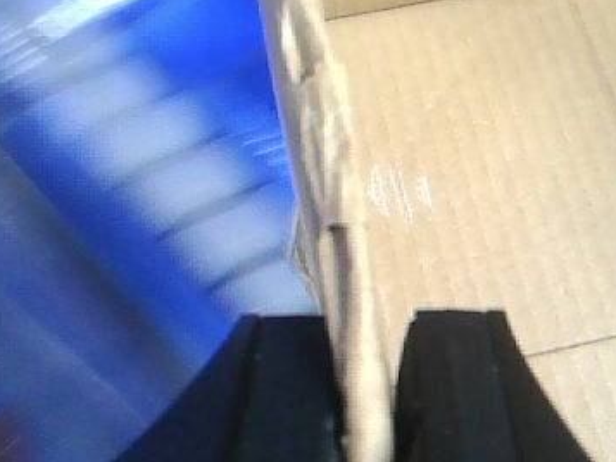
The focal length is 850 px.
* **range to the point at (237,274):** 0.378 m.
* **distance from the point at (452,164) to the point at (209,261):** 0.126 m.
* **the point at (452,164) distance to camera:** 0.306 m.
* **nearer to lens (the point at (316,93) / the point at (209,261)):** The point at (316,93).
